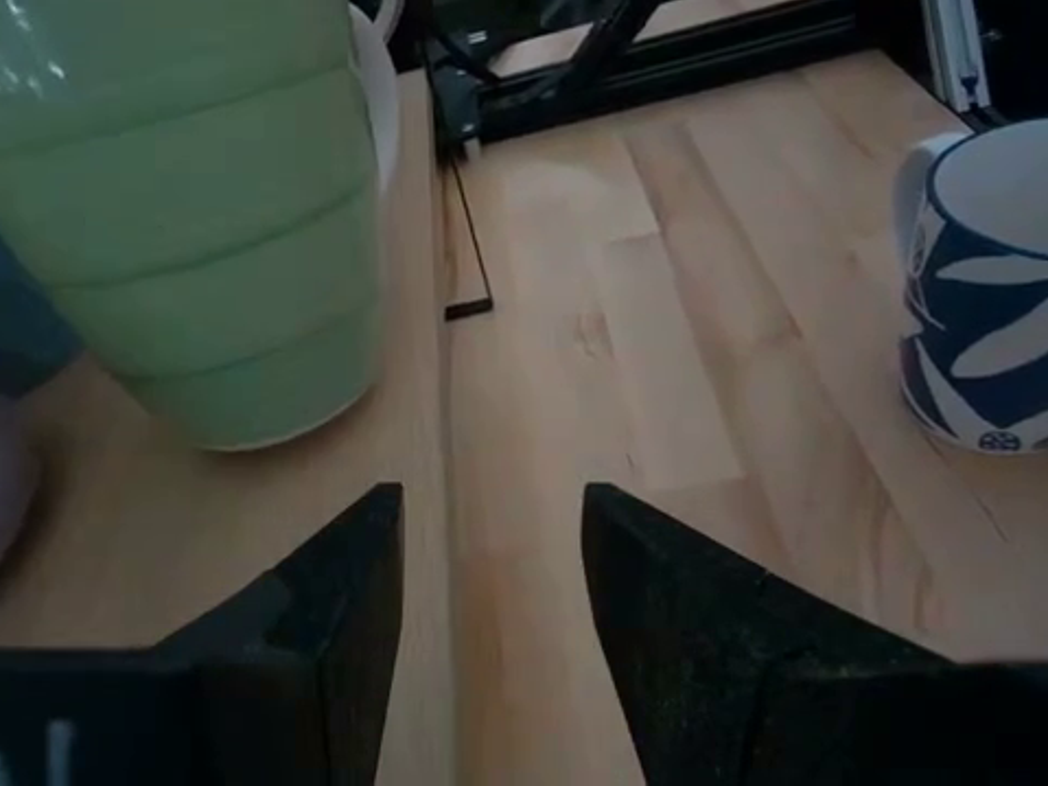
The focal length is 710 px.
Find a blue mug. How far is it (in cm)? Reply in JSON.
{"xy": [1016, 193], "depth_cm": 23.9}
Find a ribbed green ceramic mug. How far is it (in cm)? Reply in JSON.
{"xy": [165, 130], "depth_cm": 12.2}
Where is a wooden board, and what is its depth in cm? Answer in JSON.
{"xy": [165, 522], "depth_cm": 17.9}
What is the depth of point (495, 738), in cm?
26.4
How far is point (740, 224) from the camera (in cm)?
43.2
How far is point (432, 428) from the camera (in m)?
0.179
